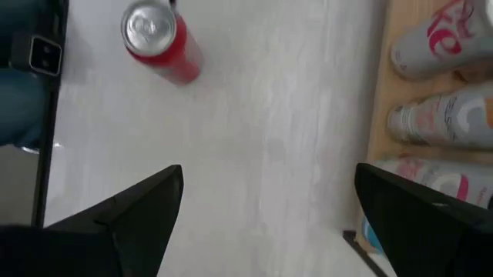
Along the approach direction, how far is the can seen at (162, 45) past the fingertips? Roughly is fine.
15 cm or so.
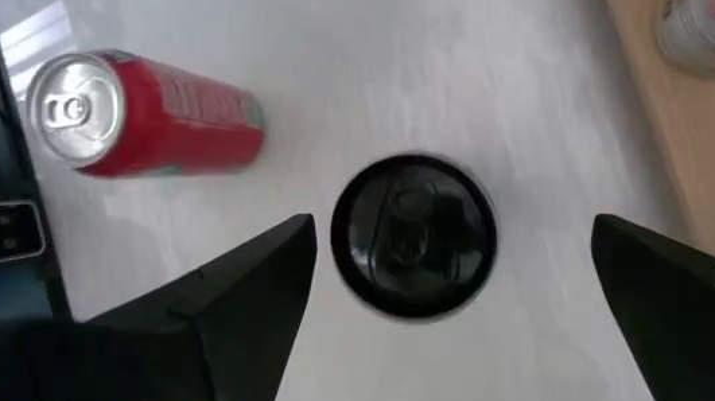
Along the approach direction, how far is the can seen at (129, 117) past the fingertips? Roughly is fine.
10 cm or so.
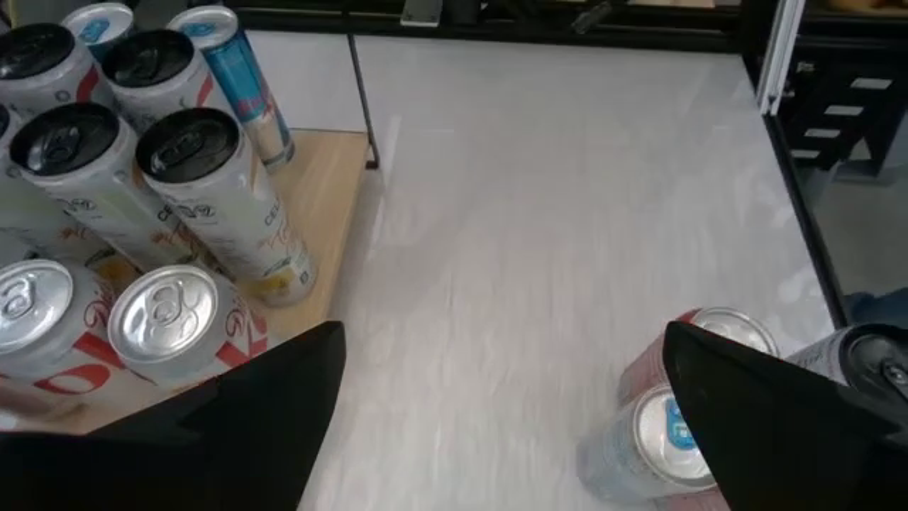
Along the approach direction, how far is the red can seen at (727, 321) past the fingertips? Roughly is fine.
15 cm or so.
